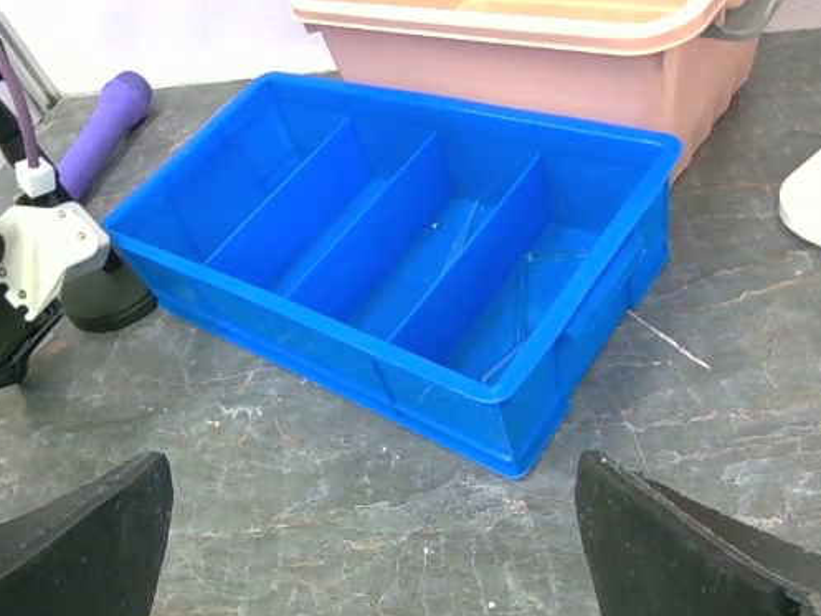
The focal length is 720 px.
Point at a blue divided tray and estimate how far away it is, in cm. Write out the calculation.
Pixel: (405, 236)
Endpoints: (317, 381), (455, 101)
Apparent span = √((455 - 317)² + (381 - 101)²) = 312 px
Real span ≈ 20.5 cm
Distance from the camera = focal length · real span / apparent span = 720 · 20.5 / 312 = 47.3 cm
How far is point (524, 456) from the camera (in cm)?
38.1
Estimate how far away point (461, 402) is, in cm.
35.5
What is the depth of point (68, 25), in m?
0.826
